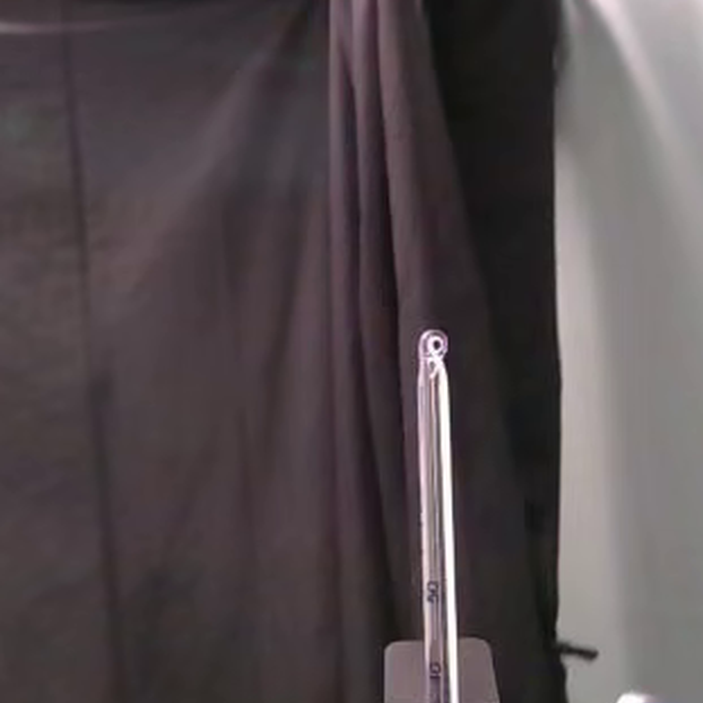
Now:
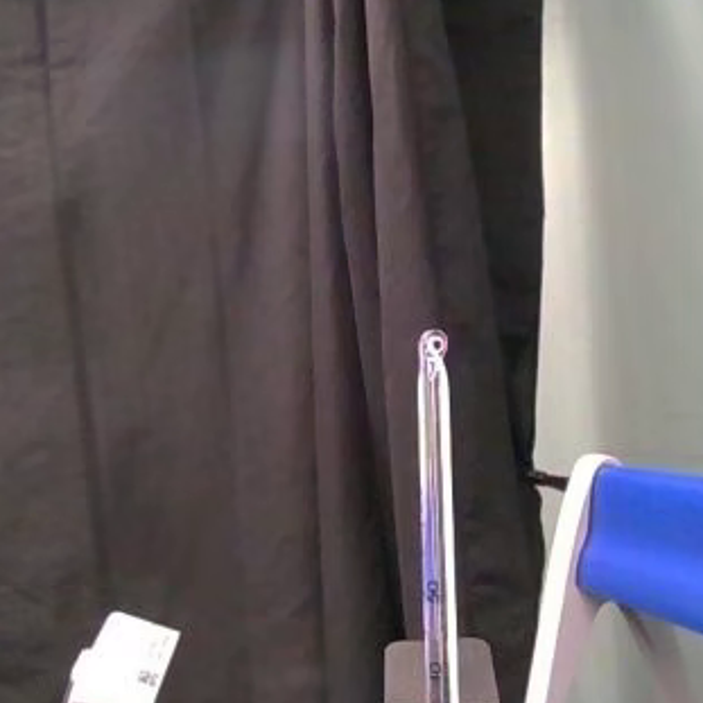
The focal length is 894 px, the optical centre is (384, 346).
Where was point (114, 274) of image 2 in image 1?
[142, 447]
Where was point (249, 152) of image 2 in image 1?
[276, 327]
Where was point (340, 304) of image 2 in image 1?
[366, 483]
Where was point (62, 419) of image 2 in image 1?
[87, 593]
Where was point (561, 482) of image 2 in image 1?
[585, 653]
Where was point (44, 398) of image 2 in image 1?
[70, 572]
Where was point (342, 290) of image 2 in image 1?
[368, 470]
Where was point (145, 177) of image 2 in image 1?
[175, 352]
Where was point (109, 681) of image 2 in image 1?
out of view
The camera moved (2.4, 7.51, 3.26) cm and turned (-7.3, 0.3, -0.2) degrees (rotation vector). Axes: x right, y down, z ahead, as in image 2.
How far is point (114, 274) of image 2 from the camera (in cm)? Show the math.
Match in image 1: (142, 447)
Lens distortion: small
Corrected for the turn = (142, 447) rotated by (7.3, -0.3, 0.2) degrees = (138, 332)
Parallax in y = 332 - 274 = 58 px
Pixels from centre = 332 - 346 = -14 px
Depth = (focal length * move down - pixels from centre * move ahead) / parallax = (894 * 7.51 - (-14) * 3.26) / 58 = (6713.94 - (-45.64)) / 58 = 6759.58 / 58 = 116.5 cm
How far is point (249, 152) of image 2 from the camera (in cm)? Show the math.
Match in image 1: (276, 327)
Lens distortion: small
Corrected for the turn = (276, 327) rotated by (7.3, -0.3, 0.2) degrees = (270, 212)
Parallax in y = 212 - 152 = 60 px
Pixels from centre = 212 - 346 = -134 px
Depth = (focal length * move down - pixels from centre * move ahead) / parallax = (894 * 7.51 - (-134) * 3.26) / 60 = (6713.94 - (-436.84)) / 60 = 7150.78 / 60 = 119.2 cm
